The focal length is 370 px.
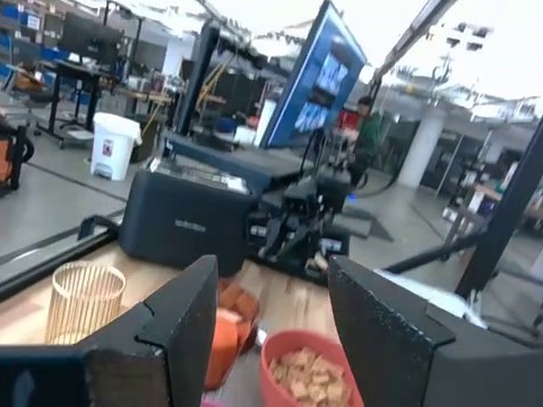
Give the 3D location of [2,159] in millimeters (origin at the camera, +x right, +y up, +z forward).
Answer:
(-2041, 332, 2605)

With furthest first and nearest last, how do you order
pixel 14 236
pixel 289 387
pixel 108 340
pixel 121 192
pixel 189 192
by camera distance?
pixel 121 192
pixel 14 236
pixel 189 192
pixel 289 387
pixel 108 340

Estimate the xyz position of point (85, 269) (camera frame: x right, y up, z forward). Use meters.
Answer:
(-0.224, -0.080, 0.421)

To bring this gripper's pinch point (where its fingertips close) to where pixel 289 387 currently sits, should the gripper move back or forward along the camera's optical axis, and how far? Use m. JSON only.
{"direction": "forward", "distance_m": 0.328}

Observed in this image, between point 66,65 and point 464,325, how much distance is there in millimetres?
5052

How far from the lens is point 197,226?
0.665 metres

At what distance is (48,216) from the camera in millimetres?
2557

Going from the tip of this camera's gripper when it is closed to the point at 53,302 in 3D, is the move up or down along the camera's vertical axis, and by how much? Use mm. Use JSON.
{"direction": "down", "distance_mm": 85}

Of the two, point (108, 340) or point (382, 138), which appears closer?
point (108, 340)

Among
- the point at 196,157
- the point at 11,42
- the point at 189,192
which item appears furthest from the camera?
the point at 11,42

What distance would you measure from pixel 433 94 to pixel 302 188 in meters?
4.826

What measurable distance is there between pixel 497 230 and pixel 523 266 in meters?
4.200

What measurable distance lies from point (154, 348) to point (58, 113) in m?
5.696

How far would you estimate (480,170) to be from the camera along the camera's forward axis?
15.996 feet

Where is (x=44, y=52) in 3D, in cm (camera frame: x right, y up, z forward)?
(-294.0, 196.1, 450.2)

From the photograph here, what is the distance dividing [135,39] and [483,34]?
4.322 m

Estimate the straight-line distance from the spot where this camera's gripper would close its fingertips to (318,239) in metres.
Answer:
0.519

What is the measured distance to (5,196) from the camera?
264.3 cm

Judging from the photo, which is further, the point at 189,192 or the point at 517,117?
the point at 517,117

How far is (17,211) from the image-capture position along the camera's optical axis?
2477mm

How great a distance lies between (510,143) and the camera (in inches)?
185.97

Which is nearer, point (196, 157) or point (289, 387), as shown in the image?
point (289, 387)

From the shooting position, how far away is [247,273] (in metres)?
0.770

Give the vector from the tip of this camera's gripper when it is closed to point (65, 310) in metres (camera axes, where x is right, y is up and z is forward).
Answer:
(-0.217, -0.092, 0.254)

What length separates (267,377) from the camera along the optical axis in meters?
0.392

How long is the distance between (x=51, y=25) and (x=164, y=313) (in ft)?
19.040

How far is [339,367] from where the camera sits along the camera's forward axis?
48.6 cm
